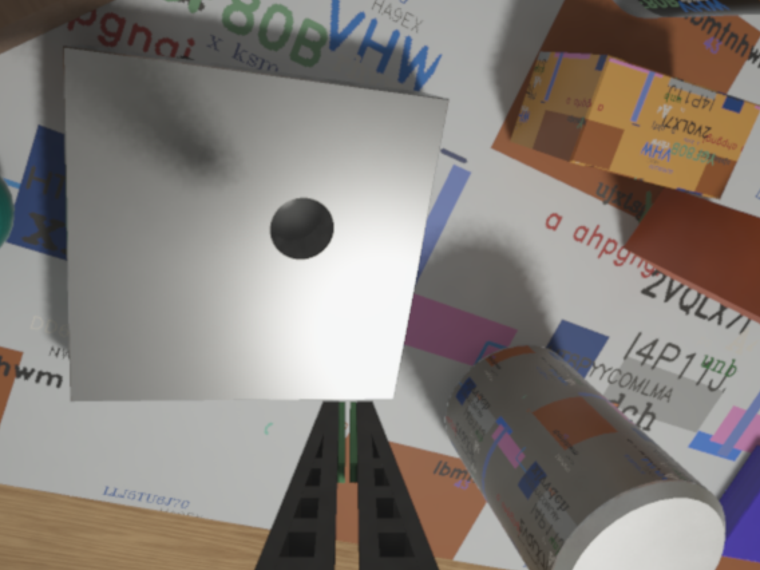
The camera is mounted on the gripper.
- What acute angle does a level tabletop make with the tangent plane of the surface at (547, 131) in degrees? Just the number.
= 90
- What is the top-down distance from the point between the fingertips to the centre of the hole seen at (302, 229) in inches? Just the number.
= 1.0
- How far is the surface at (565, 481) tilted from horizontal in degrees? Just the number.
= 90
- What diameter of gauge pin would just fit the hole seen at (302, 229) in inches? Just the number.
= 1.0
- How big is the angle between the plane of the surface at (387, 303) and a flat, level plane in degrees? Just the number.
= 0
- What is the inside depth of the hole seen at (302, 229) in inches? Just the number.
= 1.0
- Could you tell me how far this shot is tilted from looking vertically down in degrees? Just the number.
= 28
